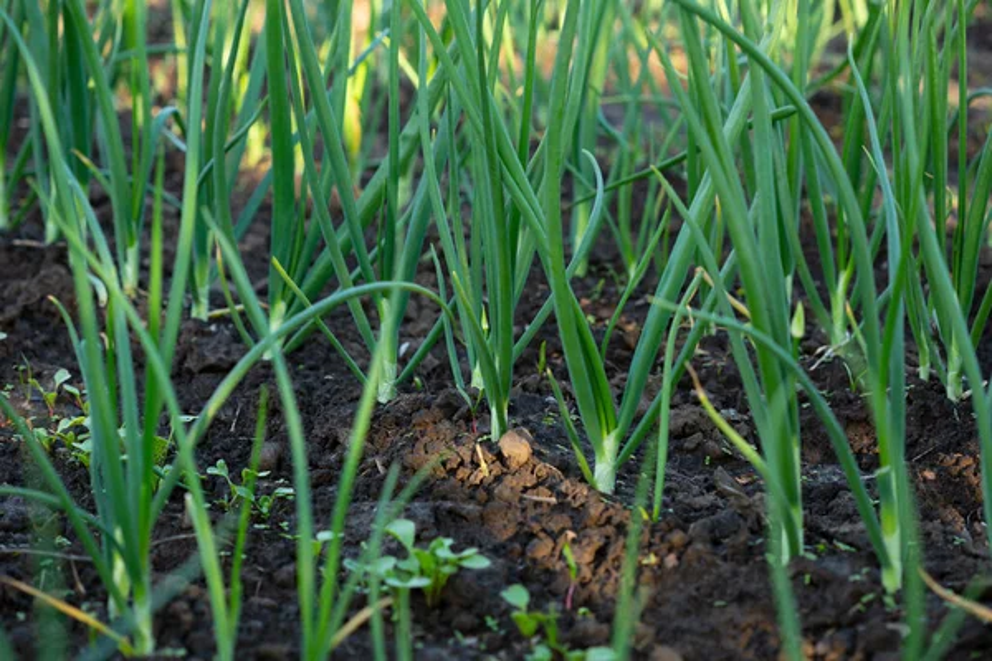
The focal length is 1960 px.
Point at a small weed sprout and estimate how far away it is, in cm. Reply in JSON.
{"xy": [420, 562], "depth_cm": 95.3}
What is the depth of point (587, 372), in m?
1.039
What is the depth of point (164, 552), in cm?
100.5
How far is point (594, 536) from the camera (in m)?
1.000
